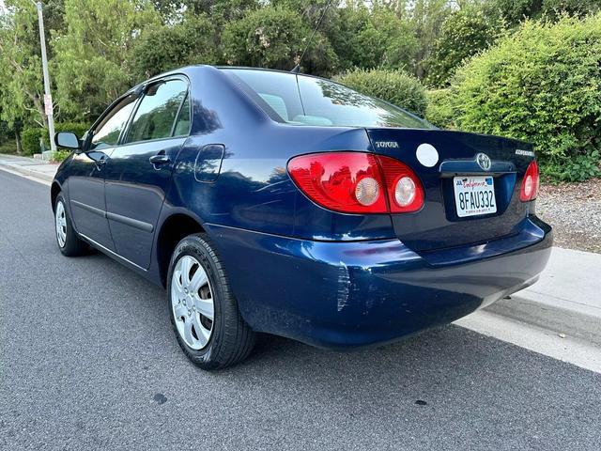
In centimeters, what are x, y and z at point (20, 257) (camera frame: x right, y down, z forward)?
(-288, 33, 469)

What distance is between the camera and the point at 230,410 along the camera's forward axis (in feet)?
6.82

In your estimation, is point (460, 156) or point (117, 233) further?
point (117, 233)

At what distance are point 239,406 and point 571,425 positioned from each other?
1.46 metres

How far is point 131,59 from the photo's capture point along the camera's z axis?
1902cm

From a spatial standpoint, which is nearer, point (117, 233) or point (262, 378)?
point (262, 378)

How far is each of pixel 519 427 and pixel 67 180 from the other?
4.13m

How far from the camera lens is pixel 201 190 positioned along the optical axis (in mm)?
2254

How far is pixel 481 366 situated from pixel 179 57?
60.7 feet

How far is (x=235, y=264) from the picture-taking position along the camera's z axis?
2.08m

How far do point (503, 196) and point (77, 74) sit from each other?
2117 cm

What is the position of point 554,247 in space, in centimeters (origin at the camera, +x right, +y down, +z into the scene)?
(250, 22, 450)

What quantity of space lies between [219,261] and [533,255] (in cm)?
157

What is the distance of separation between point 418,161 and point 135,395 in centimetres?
170

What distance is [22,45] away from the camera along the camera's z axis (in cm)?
2395

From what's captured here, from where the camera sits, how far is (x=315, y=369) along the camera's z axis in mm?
2430

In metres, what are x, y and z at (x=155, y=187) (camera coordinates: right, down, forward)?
(-0.84, -0.22, 2.65)

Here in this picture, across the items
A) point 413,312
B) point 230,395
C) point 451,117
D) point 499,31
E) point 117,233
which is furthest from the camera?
point 499,31

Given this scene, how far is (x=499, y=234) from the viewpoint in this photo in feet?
7.25

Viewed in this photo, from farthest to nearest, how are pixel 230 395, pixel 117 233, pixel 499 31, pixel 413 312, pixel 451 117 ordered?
pixel 499 31
pixel 451 117
pixel 117 233
pixel 230 395
pixel 413 312

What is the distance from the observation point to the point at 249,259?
2.00 m

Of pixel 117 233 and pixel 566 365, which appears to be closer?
pixel 566 365

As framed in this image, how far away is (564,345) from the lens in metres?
2.74
